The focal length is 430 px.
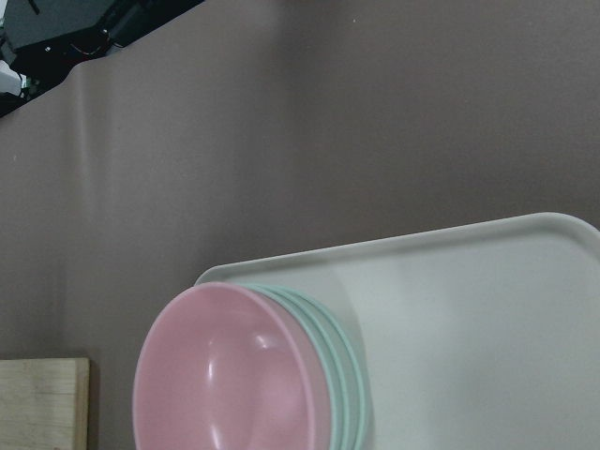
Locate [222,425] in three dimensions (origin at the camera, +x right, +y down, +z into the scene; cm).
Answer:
(-5.6, 14.3, 30.7)

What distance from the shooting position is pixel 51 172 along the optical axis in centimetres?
54.0

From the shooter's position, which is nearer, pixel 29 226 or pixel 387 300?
pixel 387 300

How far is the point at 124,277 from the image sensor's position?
439 mm

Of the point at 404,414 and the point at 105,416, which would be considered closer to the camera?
the point at 404,414

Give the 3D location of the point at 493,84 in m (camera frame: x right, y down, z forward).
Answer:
(0.129, -0.093, 0.290)

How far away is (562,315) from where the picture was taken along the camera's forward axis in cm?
24.7

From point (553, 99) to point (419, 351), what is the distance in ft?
0.591

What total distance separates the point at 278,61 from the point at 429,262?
222mm

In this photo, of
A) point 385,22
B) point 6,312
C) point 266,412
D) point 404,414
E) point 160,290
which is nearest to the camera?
point 404,414

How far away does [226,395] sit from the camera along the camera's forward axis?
0.310 m

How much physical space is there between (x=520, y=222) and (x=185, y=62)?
1.164ft

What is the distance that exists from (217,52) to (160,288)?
0.237m

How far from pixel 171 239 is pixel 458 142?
0.271 metres

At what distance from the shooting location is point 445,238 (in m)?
0.286

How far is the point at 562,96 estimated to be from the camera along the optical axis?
0.879ft

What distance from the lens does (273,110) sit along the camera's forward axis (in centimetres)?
38.0

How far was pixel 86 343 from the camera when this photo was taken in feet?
1.481

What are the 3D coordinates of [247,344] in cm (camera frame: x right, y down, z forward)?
(-3.8, 8.7, 31.2)

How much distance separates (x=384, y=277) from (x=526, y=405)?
0.112 metres

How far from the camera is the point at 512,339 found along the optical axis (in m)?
0.258

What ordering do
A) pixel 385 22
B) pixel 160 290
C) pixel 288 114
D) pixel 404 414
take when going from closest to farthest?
pixel 404 414, pixel 385 22, pixel 288 114, pixel 160 290

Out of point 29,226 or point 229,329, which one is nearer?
point 229,329
